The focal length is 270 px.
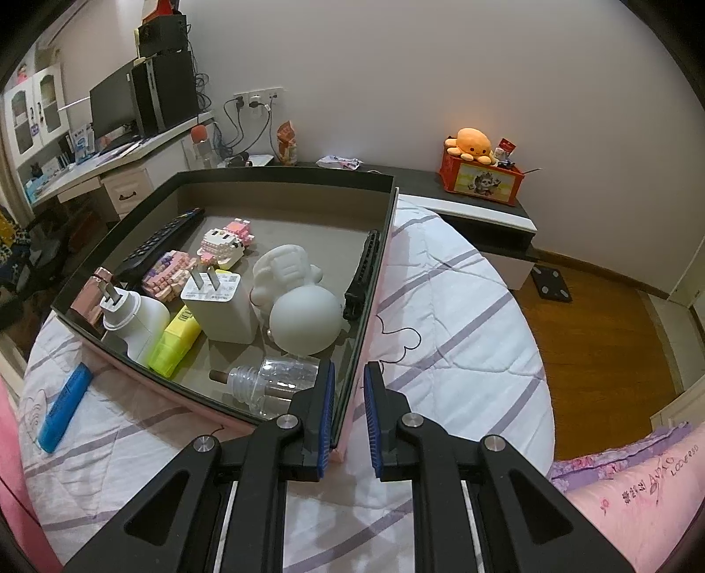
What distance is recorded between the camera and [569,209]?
3.483ft

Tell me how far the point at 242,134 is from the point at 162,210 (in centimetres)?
109.7

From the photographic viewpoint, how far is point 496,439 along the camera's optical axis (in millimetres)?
65

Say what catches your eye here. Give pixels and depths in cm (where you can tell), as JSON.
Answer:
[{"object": "white charger", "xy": [222, 302], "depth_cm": 14.7}, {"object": "pink pillow", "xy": [638, 493]}, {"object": "pink block toy", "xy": [224, 240], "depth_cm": 21.6}, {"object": "black remote", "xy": [159, 243], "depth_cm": 20.7}, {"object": "blue bar", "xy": [63, 405]}, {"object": "low dark shelf", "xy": [484, 206], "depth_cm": 92.7}]

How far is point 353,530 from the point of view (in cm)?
10.7

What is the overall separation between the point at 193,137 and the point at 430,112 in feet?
3.242

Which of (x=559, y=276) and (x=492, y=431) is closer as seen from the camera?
(x=492, y=431)

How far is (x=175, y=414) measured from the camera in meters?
0.148

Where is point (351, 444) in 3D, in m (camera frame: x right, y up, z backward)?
(0.003, -0.082, -0.141)

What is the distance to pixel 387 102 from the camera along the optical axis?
35.81 inches

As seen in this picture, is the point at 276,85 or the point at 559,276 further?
the point at 559,276

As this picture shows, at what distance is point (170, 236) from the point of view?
0.222 meters

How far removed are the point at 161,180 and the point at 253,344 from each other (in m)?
1.028

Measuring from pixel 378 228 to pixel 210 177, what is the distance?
0.690 ft

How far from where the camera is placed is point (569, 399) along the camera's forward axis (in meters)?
0.797

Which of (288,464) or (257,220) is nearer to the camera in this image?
(288,464)

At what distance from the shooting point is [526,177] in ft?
3.362

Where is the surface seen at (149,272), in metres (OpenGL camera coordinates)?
(-0.177, 0.027, -0.195)
